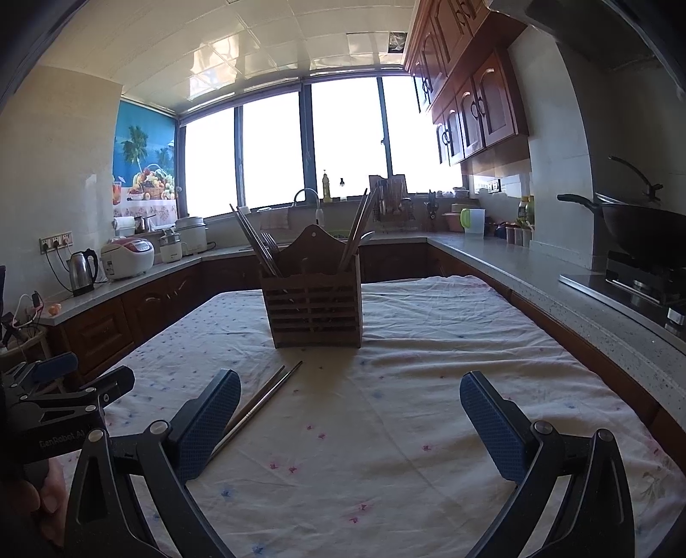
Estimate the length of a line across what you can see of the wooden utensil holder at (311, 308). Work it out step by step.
Real size ≈ 14.7 cm
Edges: (267, 316), (361, 300)
Apparent size = sqrt((361 - 267)^2 + (316 - 300)^2) = 95 px
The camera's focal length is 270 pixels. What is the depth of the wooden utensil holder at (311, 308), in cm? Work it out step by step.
Distance = focal length * real size / apparent size = 270 * 14.7 / 95 = 41.8 cm
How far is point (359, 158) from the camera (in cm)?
196.9
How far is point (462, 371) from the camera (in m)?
0.299
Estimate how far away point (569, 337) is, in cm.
30.5
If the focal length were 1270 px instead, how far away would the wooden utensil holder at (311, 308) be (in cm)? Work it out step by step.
Distance = focal length * real size / apparent size = 1270 * 14.7 / 95 = 196.5 cm
